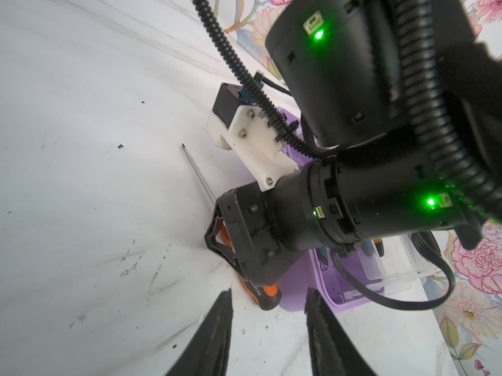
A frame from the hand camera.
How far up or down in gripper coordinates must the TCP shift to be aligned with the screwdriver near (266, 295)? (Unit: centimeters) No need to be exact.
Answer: The gripper should go 10cm down.
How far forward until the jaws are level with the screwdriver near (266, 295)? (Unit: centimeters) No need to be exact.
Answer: Roughly 8cm ahead of the tips.
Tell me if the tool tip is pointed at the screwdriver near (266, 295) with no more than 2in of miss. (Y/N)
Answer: N
